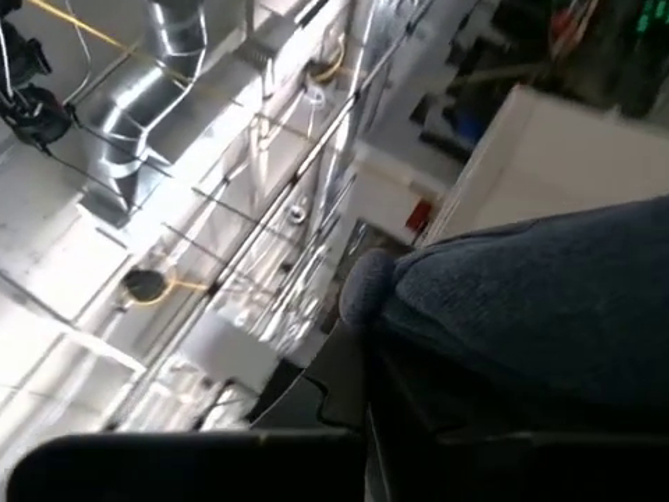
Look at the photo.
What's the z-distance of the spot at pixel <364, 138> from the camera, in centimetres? Somewhere near 500.5 cm.
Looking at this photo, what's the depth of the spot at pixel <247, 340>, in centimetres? 358.6 cm, roughly.
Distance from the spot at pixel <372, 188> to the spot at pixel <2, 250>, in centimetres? Straight line: 360.2 cm.
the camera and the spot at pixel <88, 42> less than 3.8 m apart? yes
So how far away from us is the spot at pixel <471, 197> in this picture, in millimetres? 323 mm.
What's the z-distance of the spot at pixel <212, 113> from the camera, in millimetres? 2857 mm or so.
